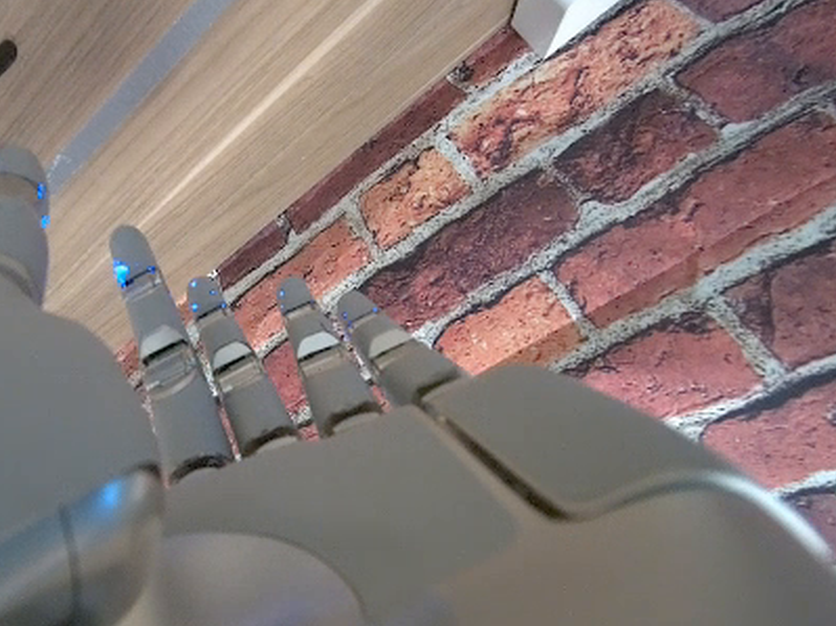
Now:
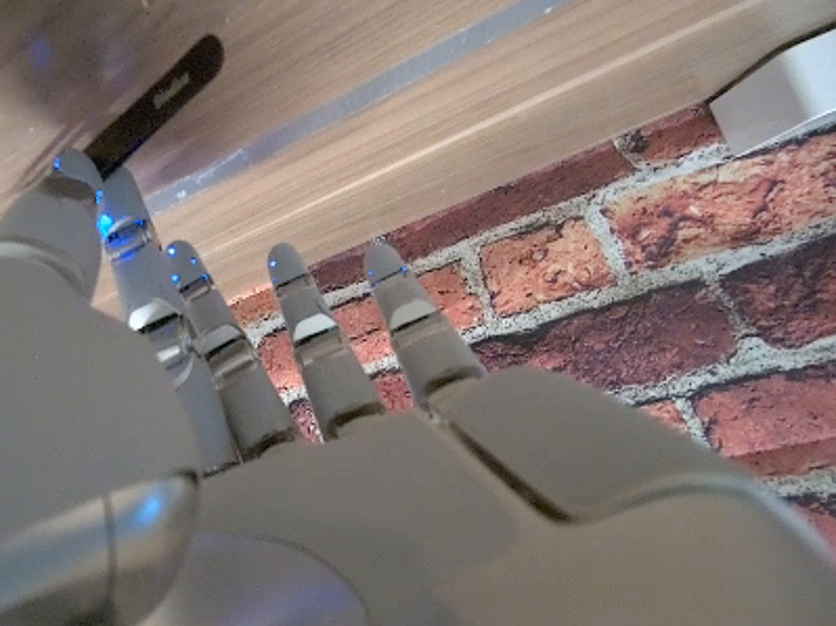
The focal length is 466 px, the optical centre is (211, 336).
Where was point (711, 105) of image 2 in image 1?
[512, 23]
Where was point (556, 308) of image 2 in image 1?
[427, 228]
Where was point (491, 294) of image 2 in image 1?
[372, 233]
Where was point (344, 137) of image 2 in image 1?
[148, 126]
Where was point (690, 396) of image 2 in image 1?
[551, 267]
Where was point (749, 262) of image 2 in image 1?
[574, 141]
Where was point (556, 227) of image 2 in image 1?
[413, 161]
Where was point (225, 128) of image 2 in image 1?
[31, 139]
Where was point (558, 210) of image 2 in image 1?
[413, 147]
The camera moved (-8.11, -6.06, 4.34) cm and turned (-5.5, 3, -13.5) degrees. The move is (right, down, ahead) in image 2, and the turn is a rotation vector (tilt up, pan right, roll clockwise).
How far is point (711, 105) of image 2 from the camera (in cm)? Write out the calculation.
In image 1: (512, 23)
Lens distortion: small, but non-square pixels can throw off triangulation
Estimated depth ≈ 34.9 cm
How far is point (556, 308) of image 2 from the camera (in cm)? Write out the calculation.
In image 1: (427, 228)
Lens distortion: small, but non-square pixels can throw off triangulation
Estimated depth ≈ 35.9 cm
